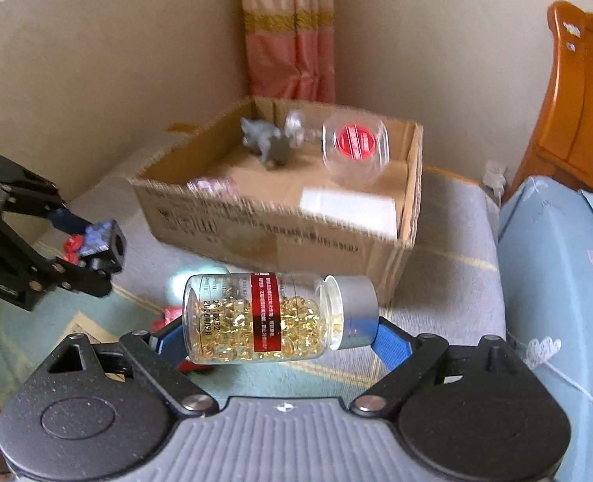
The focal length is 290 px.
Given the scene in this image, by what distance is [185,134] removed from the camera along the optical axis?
1.515 feet

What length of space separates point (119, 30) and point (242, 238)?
0.460 m

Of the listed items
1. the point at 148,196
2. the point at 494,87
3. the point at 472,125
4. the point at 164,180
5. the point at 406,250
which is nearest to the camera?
the point at 406,250

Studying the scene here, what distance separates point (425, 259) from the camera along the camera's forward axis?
276mm

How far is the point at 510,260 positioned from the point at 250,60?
0.911 metres

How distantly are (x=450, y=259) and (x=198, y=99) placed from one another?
632mm

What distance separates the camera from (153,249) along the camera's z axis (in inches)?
11.06

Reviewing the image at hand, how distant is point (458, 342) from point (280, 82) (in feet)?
2.389

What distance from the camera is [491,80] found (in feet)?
2.281

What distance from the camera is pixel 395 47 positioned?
2.522 ft

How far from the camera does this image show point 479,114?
31.28 inches

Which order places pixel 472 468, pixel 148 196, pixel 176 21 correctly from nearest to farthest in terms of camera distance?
pixel 472 468 < pixel 148 196 < pixel 176 21

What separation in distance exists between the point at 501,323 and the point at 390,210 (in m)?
0.156

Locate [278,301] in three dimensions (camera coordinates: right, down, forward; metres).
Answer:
(-0.007, 0.024, 0.114)

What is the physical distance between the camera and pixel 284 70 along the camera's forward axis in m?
0.669

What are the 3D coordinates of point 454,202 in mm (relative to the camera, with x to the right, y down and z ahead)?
(207, -51, 342)

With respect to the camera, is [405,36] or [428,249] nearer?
[428,249]

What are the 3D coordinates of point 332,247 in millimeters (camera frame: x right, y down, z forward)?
(26, 5, 206)

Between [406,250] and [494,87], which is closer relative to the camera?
[406,250]

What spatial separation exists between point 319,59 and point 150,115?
0.470 metres

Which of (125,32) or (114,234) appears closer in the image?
(114,234)

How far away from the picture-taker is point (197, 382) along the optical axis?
7.48 inches

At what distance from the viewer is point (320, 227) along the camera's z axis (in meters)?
0.197
